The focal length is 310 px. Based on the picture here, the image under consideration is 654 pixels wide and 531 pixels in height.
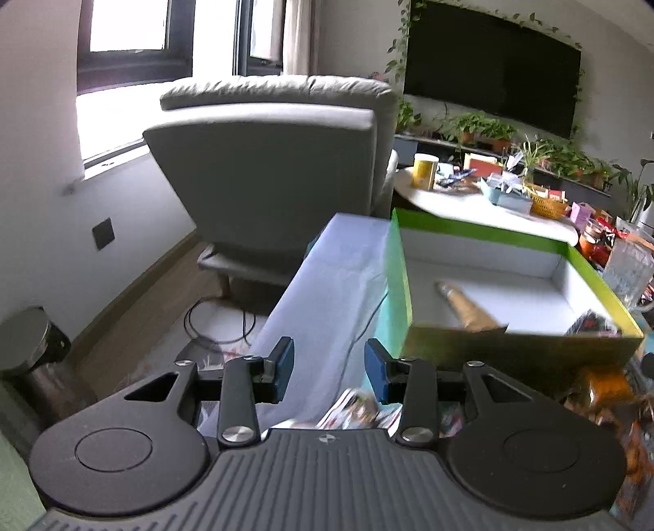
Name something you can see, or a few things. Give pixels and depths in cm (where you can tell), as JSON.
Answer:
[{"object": "long brown stick packet", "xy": [469, 310], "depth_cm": 22.1}, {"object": "metal bin", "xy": [32, 360]}, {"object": "grey armchair", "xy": [278, 163], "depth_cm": 60.3}]

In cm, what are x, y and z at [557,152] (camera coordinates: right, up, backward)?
(193.8, 101.6, -187.6)

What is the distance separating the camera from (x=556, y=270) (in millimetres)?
360

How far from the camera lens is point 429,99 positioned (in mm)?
2106

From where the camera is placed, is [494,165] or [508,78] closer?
[494,165]

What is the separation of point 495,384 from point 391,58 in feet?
8.61

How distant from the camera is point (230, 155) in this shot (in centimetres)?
60.4

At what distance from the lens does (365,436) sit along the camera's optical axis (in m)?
0.06

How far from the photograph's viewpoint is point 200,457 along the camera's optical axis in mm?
49

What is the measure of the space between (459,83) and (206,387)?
265.5 cm

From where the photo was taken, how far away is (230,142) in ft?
1.88

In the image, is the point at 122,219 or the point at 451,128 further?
the point at 451,128

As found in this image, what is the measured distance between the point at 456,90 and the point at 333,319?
8.178ft

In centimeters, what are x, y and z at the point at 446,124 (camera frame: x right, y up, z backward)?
(97.8, 121.8, -214.5)

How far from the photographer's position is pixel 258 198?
71.5cm

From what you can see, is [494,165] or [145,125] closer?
[145,125]

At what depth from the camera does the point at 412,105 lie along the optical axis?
216.5cm

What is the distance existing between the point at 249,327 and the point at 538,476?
3.215 ft
